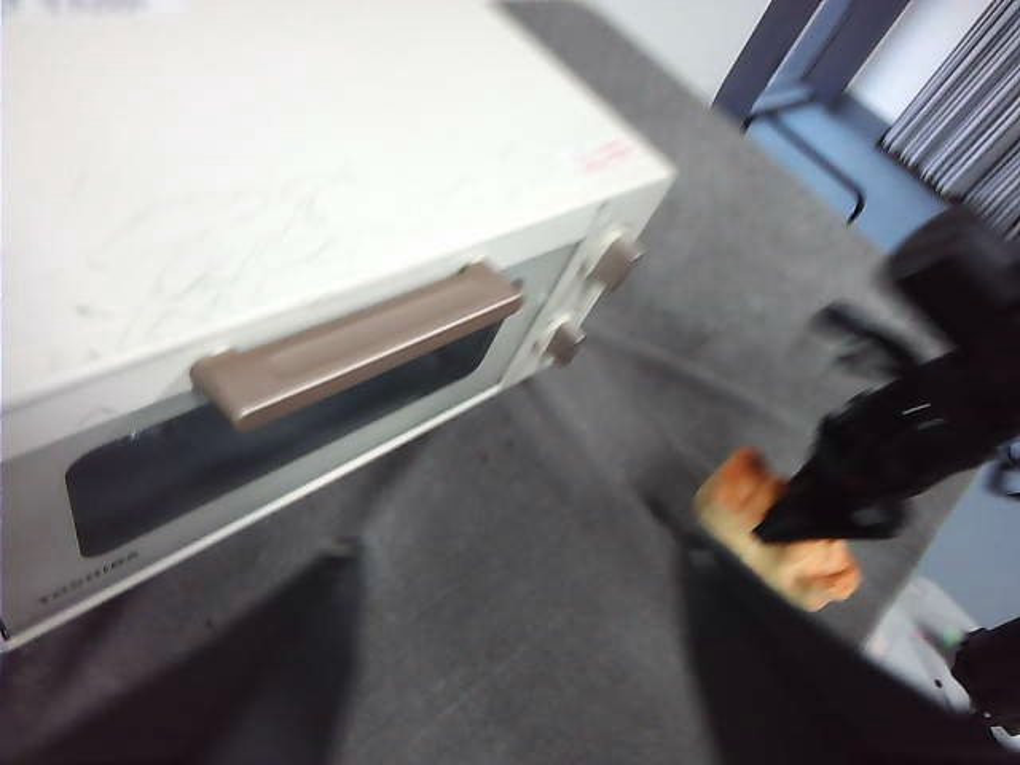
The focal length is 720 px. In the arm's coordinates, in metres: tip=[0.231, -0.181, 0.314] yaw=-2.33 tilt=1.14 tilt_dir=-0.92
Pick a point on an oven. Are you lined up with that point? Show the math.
Oven: pixel (286, 206)
Where the gripper would land, going straight down: below the picture
Offset right in the picture ≈ -0.071 m
Offset up in the picture ≈ 0.177 m
Picture right, in the arm's axes = (cos(yaw), sin(yaw)) = (cos(-2.33), sin(-2.33)) = (-0.688, -0.725)
Picture up, in the arm's axes = (-sin(yaw), cos(yaw)) = (0.725, -0.688)
Move = offset right × picture right + offset up × picture up = -0.071 × (-0.688, -0.725) + 0.177 × (0.725, -0.688) = (0.177, -0.070) m
New position = tip + move = (0.231, -0.181) + (0.177, -0.070) = (0.408, -0.251) m
Distance to move = √(0.177² + (-0.070)²) = 0.190 m
Lined up (within 0.02 m)? 0.190 ≥ 0.02, so no
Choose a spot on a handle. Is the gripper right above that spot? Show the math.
Handle: pixel (359, 343)
Where the gripper would land, going straight down: below the picture
Offset right in the picture ≈ -0.034 m
Offset up in the picture ≈ 0.130 m
Picture right, in the arm's axes = (cos(yaw), sin(yaw)) = (cos(-2.33), sin(-2.33)) = (-0.688, -0.725)
Picture up, in the arm's axes = (-sin(yaw), cos(yaw)) = (0.725, -0.688)
Move = offset right × picture right + offset up × picture up = -0.034 × (-0.688, -0.725) + 0.130 × (0.725, -0.688) = (0.118, -0.065) m
New position = tip + move = (0.231, -0.181) + (0.118, -0.065) = (0.349, -0.246) m
Distance to move = √(0.118² + (-0.065)²) = 0.135 m
Lined up (within 0.02 m)? 0.135 ≥ 0.02, so no
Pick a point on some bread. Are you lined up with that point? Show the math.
Bread: pixel (810, 569)
Where the gripper would land, going straight down: below the picture
Offset right in the picture ≈ 0.265 m
Offset up in the picture ≈ 0.164 m
Picture right, in the arm's axes = (cos(yaw), sin(yaw)) = (cos(-2.33), sin(-2.33)) = (-0.688, -0.725)
Picture up, in the arm's axes = (-sin(yaw), cos(yaw)) = (0.725, -0.688)
Move = offset right × picture right + offset up × picture up = 0.265 × (-0.688, -0.725) + 0.164 × (0.725, -0.688) = (-0.063, -0.305) m
New position = tip + move = (0.231, -0.181) + (-0.063, -0.305) = (0.168, -0.486) m
Distance to move = √((-0.063)² + (-0.305)²) = 0.311 m
Lined up (within 0.02 m)? 0.311 ≥ 0.02, so no
